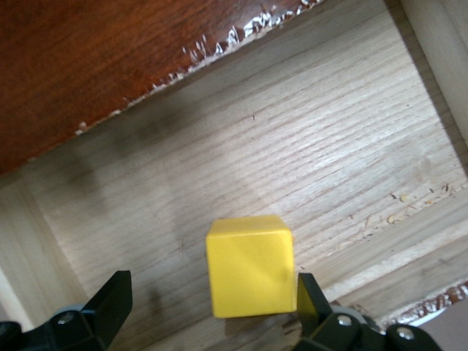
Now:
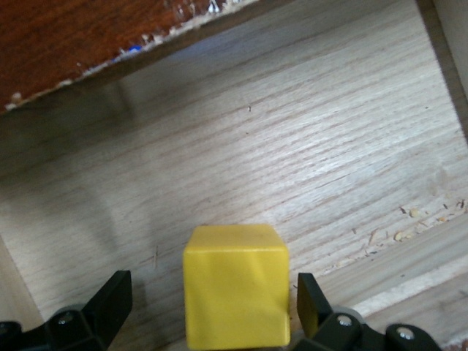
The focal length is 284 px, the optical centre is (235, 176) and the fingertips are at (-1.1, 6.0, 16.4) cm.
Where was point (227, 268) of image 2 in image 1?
[241, 249]
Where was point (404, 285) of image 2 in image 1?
[393, 258]
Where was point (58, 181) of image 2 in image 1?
[98, 189]
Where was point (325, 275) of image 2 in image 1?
[328, 256]
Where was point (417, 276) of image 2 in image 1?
[404, 249]
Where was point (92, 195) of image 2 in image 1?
[126, 198]
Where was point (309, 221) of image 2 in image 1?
[311, 210]
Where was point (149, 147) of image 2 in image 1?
[171, 155]
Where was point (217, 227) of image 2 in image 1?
[232, 219]
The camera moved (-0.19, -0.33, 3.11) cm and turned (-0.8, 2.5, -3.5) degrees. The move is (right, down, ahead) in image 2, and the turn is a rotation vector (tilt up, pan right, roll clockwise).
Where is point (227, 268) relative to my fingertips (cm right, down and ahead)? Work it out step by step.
Same point in image 1: (241, 249)
Lens distortion: small
With the camera's turn undone = (241, 249) rotated by (0.8, -2.5, 3.5) degrees = (224, 245)
Disparity in y = 245 - 268 = -23 px
Pixels from centre = 245 - 176 = 69 px
Depth = (focal length * move down - pixels from centre * move ahead) / disparity = (284 * (-0.33) - 69 * 3.11) / (-23) = (-93.72 - 214.59) / (-23) = -308.31 / (-23) = 13.4 cm
Right of the camera = (x - centre x) * depth / focal length = (227 - 235) * 13.4 / 284 = -0.4 cm
Down from the camera = (y - centre y) * depth / focal length = (268 - 176) * 13.4 / 284 = 4.3 cm
Offset = (right, down, depth) - fingertips = (-0.4, 4.3, 13.4) - (-1.1, 6.0, 16.4) = (0.7, -1.7, -3.0) cm
Would closing now pinch that exact spot? no
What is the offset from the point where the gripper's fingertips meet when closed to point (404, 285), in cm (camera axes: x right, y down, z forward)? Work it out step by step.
Same point in image 1: (393, 258)
Lens distortion: small
With the camera's turn undone = (393, 258) rotated by (0.8, -2.5, 3.5) degrees = (372, 261)
Disparity in x = 372 - 404 = -32 px
Pixels from centre = 372 - 235 = 137 px
Depth = (focal length * move right - pixels from centre * move ahead) / disparity = (284 * (-0.19) - 137 * 3.11) / (-32) = (-53.96 - 426.07) / (-32) = -480.03 / (-32) = 15.0 cm
Right of the camera = (x - centre x) * depth / focal length = (404 - 235) * 15.0 / 284 = 8.9 cm
Down from the camera = (y - centre y) * depth / focal length = (285 - 176) * 15.0 / 284 = 5.8 cm
Offset = (right, down, depth) - fingertips = (8.9, 5.8, 15.0) - (-1.1, 6.0, 16.4) = (10.0, -0.2, -1.4) cm
Would closing now pinch that exact spot? no
